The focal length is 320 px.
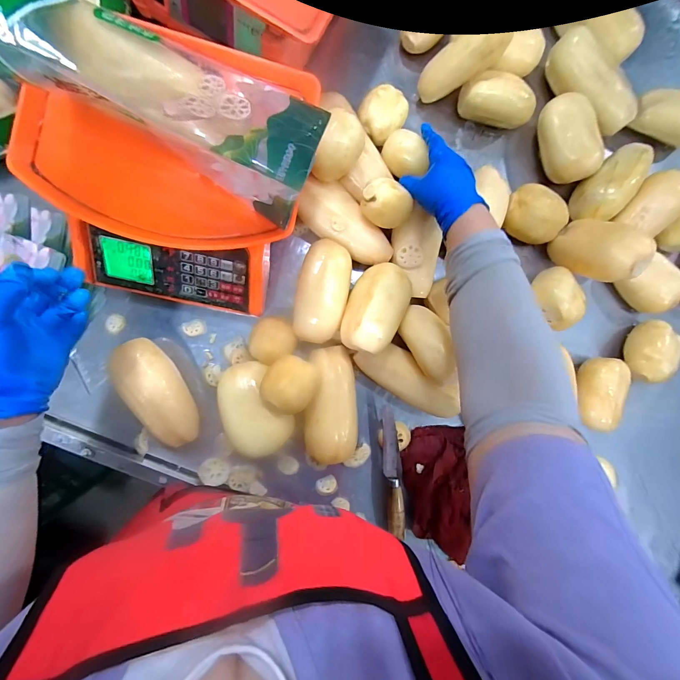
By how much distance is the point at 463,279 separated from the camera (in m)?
0.346

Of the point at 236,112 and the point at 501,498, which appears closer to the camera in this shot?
the point at 501,498

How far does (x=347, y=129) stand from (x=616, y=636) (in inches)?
18.50

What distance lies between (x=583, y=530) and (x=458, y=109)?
1.888 feet

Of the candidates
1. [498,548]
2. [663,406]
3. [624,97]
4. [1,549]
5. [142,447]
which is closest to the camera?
[498,548]

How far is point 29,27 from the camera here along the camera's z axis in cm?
24.3

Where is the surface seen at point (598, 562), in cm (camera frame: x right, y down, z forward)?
(14.4, 12.4, 18.1)

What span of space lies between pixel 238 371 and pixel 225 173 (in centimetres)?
23.9

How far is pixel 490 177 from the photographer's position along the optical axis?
47.5 cm

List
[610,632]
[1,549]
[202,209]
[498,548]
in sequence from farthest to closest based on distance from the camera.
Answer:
[202,209] > [1,549] > [498,548] > [610,632]

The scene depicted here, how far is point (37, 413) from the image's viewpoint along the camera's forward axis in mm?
287

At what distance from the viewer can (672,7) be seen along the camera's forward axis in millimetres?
576

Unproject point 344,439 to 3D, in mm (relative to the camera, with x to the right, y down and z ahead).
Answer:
(6, 136, 441)

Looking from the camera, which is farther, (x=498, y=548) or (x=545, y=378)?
(x=545, y=378)

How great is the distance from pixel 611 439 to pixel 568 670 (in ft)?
1.810

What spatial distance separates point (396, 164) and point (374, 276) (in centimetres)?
17.2

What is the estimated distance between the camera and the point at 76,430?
0.446m

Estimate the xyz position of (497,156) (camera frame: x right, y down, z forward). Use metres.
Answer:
(0.261, -0.306, 0.537)

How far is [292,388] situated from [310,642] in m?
0.244

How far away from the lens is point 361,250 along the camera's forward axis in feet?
1.491

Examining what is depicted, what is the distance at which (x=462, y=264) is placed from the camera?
1.139 feet

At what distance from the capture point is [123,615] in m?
0.174

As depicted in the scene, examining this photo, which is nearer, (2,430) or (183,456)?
(2,430)
